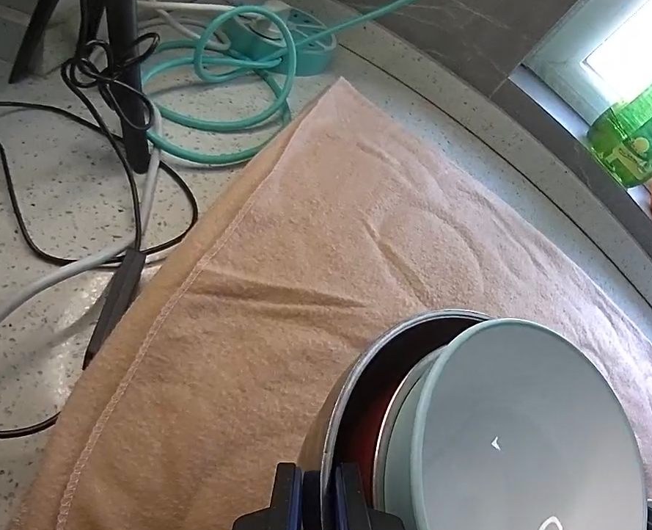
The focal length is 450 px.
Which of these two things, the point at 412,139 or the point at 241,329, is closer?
the point at 241,329

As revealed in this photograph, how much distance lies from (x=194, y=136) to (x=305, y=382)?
20.7 cm

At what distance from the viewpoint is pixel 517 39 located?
435 mm

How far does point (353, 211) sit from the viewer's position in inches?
11.49

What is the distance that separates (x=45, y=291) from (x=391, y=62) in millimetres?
448

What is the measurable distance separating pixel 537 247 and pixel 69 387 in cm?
38.3

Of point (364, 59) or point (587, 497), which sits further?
point (364, 59)

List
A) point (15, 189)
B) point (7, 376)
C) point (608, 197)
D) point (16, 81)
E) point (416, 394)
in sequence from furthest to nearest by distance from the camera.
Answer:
1. point (608, 197)
2. point (16, 81)
3. point (15, 189)
4. point (7, 376)
5. point (416, 394)

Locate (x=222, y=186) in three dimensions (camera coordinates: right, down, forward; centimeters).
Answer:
(-7.0, -5.5, 30.4)

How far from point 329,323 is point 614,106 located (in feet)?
1.632

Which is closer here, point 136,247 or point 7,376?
point 7,376

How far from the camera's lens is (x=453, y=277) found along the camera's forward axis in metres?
0.301

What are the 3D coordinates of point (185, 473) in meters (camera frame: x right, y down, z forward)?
(-0.060, 0.085, 0.168)

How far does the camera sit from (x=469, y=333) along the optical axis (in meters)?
0.130

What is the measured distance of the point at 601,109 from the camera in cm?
53.3

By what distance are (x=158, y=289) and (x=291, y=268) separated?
0.074 meters

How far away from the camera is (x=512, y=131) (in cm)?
50.0

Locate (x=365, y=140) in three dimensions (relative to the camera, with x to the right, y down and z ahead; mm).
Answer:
(30, -97, 342)

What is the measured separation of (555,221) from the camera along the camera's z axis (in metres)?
0.512

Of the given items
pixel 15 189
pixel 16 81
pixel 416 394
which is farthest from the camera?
pixel 16 81

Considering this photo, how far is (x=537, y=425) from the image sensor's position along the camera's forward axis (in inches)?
5.87

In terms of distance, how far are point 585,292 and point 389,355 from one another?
34.4 centimetres

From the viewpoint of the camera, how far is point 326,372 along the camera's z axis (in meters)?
0.223
